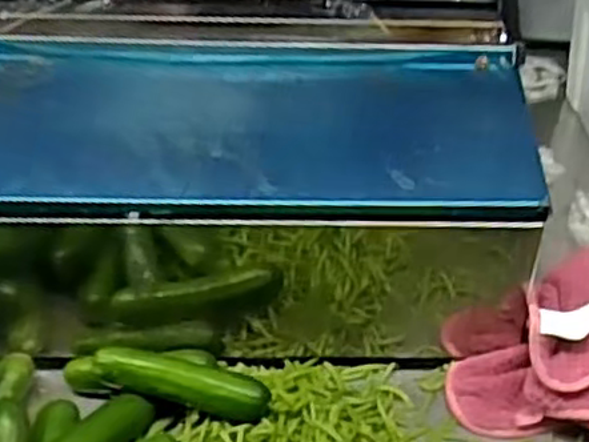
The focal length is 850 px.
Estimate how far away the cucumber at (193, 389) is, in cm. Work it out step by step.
Edge pixels: (93, 357), (269, 407)
True span ≈ 12.9 cm
Apparent span = sqrt((269 - 93)^2 + (407 - 357)^2) = 183 px
Distance from the camera = focal length * true span / apparent span = 850 * 12.9 / 183 = 59.9 cm
